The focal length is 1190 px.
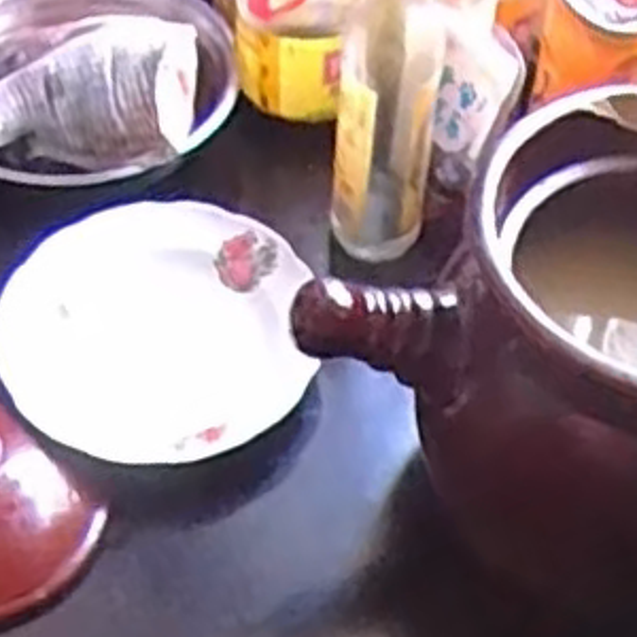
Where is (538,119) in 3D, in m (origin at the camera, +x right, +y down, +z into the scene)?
(0.106, -0.097, 0.587)

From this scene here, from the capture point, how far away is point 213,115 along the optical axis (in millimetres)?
809

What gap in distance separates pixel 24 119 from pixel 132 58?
10.3 centimetres

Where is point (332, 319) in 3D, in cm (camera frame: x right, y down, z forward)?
(0.6, 0.0, 56.4)

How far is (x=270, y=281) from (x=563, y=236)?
0.694 feet

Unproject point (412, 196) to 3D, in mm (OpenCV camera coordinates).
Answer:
(60, -79, 778)

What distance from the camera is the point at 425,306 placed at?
0.580m

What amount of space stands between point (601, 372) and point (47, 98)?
1.606 ft

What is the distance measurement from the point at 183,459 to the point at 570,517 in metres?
0.212

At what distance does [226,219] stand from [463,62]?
0.182 meters

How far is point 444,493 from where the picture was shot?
627 mm

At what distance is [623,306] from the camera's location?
26.66 inches

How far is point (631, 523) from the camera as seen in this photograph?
0.625m

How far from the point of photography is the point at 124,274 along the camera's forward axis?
791 mm

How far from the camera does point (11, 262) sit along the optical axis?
2.481ft

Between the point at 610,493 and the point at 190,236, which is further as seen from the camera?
the point at 190,236

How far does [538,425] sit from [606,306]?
0.378ft

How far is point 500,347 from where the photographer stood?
577 mm

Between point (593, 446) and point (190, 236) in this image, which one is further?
point (190, 236)

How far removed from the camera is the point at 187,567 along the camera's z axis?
66.9 centimetres
